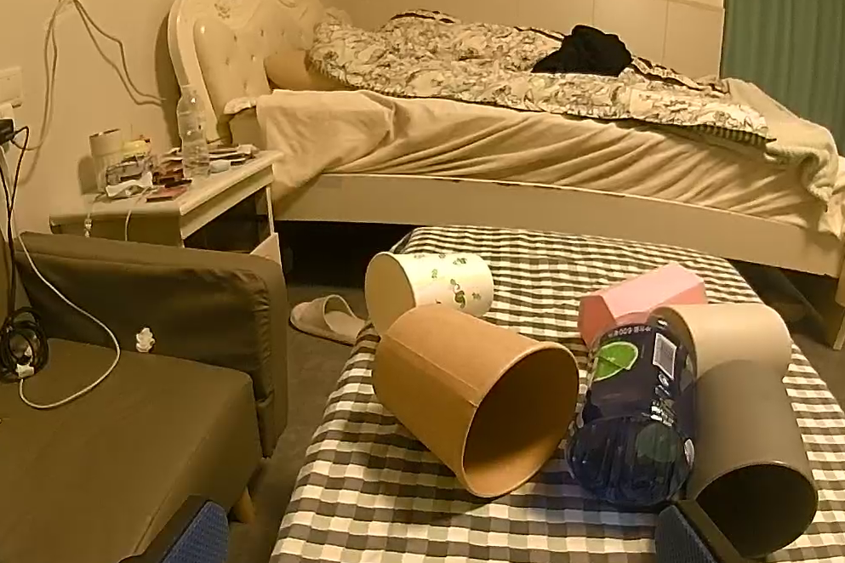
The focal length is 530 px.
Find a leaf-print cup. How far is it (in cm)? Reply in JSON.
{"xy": [400, 281], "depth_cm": 36.4}
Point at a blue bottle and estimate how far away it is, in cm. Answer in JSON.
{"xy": [631, 446], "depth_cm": 24.3}
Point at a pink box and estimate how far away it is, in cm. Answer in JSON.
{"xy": [670, 288], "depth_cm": 37.4}
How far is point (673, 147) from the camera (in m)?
1.193
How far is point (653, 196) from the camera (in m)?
1.257
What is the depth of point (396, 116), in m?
1.281
